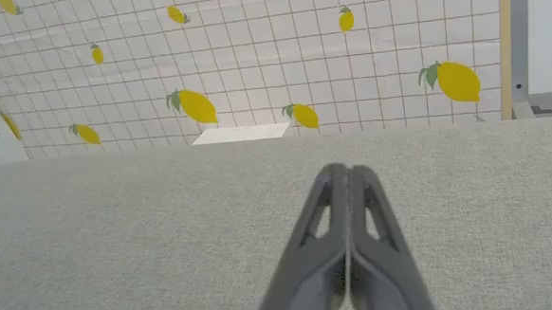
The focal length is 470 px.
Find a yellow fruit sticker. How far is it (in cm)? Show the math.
Location: (459, 81)
Edges: (427, 67), (479, 92)
Size in pixels = √((479 − 427)² + (92 − 67)²) = 58 px
Physical size ≈ 11.3 cm
Distance = focal length × physical size ÷ size in pixels = 470 × 11.3 ÷ 58 = 91.6 cm
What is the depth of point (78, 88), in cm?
112.5
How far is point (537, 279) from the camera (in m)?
0.255
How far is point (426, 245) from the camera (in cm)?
29.6
